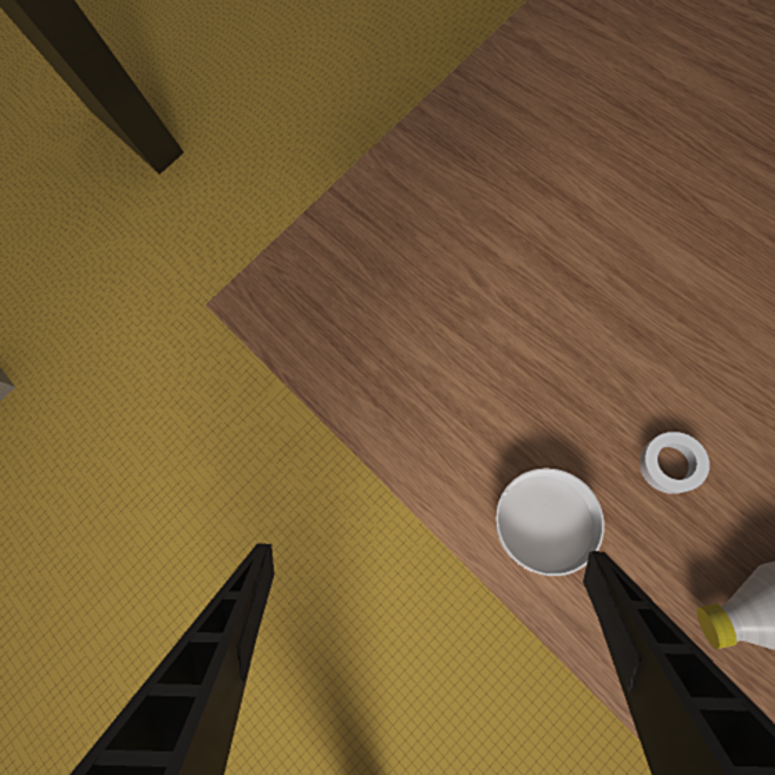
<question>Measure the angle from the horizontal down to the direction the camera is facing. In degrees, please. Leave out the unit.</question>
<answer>72</answer>
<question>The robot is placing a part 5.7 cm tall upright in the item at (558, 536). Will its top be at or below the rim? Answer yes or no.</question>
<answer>No</answer>
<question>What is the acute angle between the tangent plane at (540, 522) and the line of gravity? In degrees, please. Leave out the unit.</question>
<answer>90</answer>
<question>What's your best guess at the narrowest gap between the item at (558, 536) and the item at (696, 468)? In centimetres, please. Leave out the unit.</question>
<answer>5.5</answer>
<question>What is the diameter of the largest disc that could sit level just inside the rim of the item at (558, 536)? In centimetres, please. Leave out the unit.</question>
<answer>8.3</answer>
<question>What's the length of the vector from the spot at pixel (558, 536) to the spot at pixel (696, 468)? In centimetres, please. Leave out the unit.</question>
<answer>13.0</answer>
